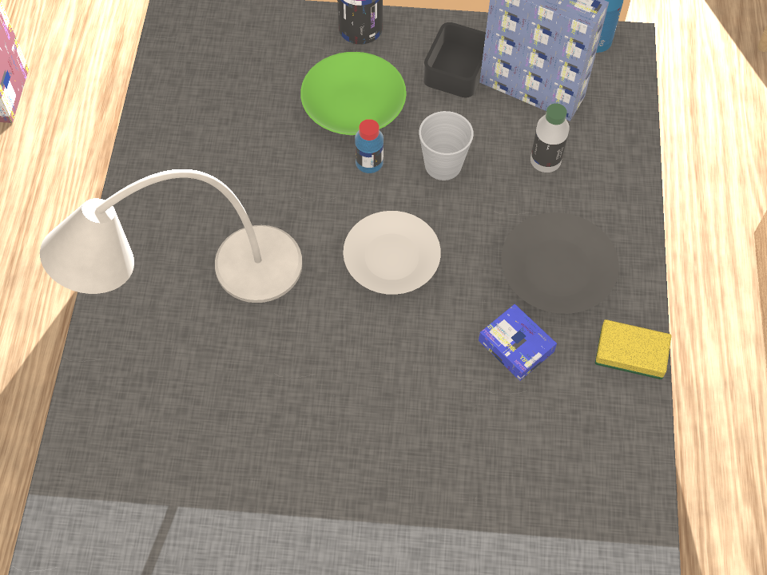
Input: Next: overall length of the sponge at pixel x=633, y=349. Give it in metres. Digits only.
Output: 0.10
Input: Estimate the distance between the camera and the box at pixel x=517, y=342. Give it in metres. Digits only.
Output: 1.58
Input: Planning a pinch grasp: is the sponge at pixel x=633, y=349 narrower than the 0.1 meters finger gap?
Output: yes
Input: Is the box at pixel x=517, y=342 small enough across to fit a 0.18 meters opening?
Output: yes
